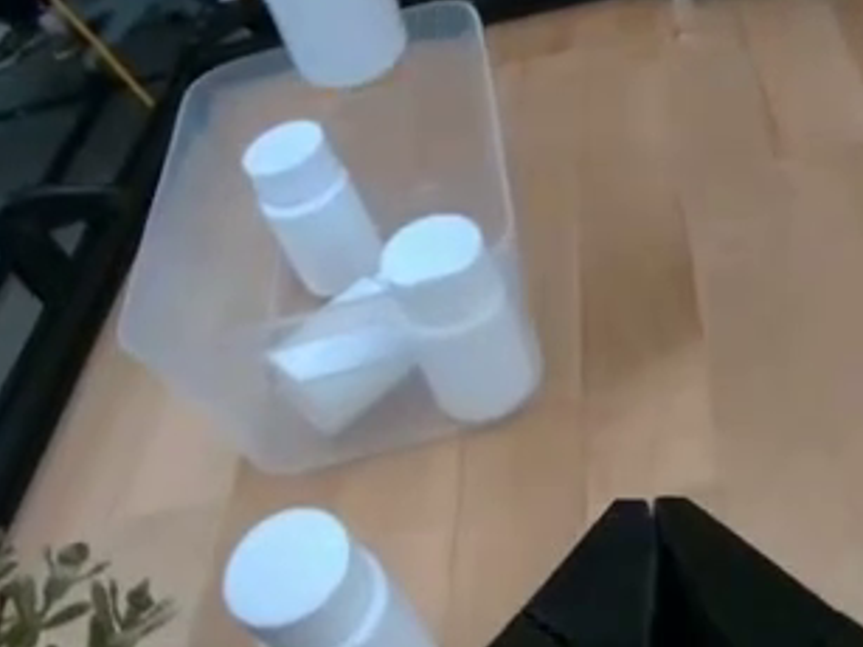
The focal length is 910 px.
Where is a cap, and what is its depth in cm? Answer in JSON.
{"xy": [299, 580], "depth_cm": 23.4}
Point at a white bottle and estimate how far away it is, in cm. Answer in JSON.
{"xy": [344, 637], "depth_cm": 24.2}
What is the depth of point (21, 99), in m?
2.731
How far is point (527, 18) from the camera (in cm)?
56.0
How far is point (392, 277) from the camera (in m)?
0.302
